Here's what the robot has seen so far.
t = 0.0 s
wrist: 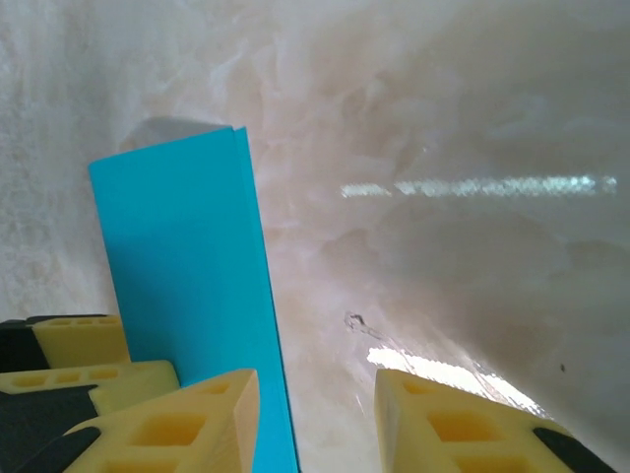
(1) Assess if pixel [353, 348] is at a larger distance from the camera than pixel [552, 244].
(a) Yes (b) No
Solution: (a) Yes
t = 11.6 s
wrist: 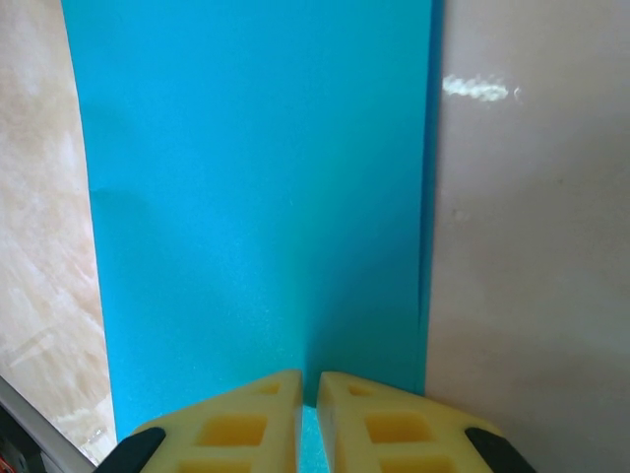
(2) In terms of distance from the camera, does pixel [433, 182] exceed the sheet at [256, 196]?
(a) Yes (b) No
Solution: (b) No
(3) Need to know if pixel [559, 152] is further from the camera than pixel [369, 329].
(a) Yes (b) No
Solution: (b) No
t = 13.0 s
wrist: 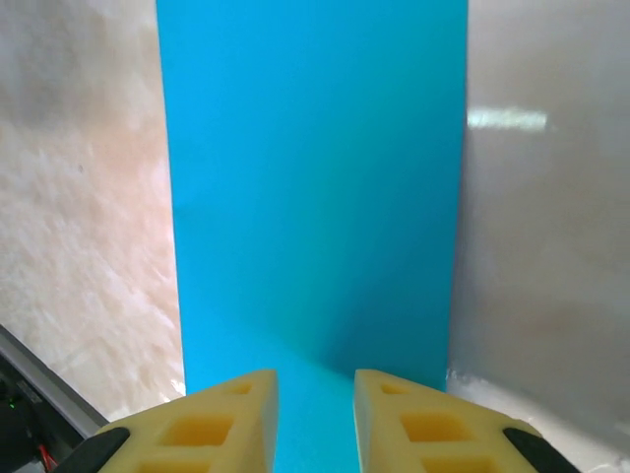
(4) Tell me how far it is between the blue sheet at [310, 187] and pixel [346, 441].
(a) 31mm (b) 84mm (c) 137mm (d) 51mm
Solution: (b) 84mm
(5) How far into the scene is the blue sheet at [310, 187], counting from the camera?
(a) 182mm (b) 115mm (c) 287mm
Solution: (b) 115mm
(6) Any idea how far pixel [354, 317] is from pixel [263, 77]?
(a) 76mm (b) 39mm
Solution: (a) 76mm
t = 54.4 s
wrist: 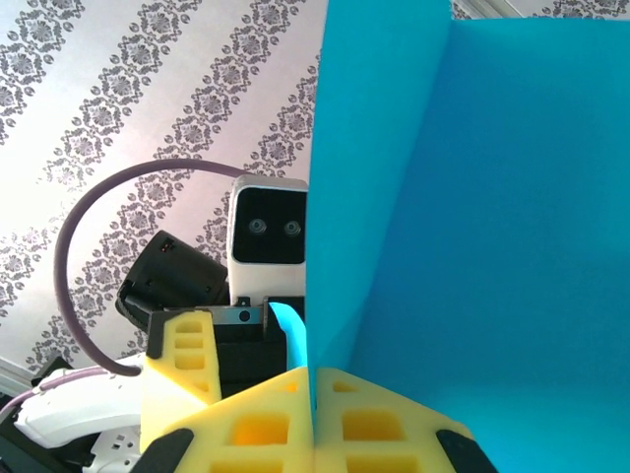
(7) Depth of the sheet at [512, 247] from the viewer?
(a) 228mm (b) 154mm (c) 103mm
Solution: (b) 154mm
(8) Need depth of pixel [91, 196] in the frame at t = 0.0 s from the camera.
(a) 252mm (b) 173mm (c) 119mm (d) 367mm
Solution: (a) 252mm
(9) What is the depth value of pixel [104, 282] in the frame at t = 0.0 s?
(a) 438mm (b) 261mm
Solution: (b) 261mm
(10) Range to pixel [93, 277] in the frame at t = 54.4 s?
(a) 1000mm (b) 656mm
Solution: (b) 656mm
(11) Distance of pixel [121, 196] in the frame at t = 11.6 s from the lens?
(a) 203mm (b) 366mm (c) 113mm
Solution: (c) 113mm
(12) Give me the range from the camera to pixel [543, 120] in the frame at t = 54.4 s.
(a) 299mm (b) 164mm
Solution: (b) 164mm
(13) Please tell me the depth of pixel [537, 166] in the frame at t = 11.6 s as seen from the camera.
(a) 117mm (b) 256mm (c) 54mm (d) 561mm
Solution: (c) 54mm
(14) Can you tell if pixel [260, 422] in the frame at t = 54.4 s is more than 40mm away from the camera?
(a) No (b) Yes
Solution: (b) Yes
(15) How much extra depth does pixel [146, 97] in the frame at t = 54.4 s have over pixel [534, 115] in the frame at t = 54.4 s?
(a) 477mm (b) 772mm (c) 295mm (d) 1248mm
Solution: (a) 477mm
